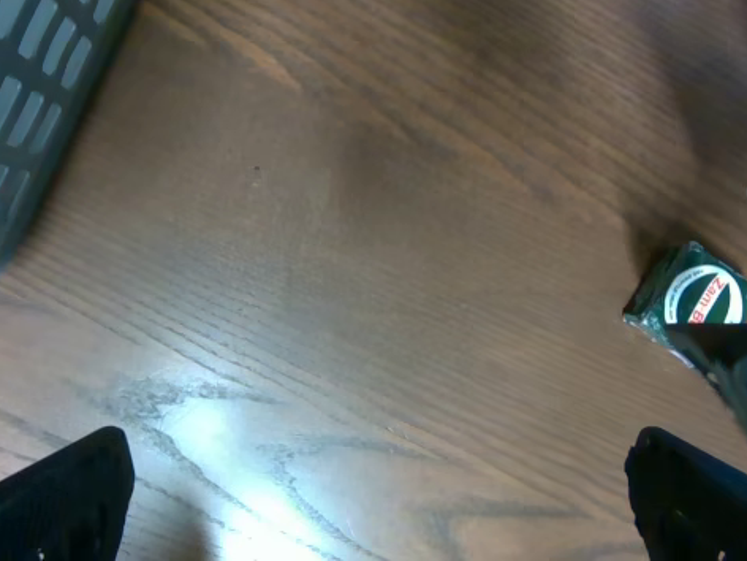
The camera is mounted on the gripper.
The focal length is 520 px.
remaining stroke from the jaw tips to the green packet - 8.6 inches.
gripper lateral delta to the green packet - Right by 8.0 inches.
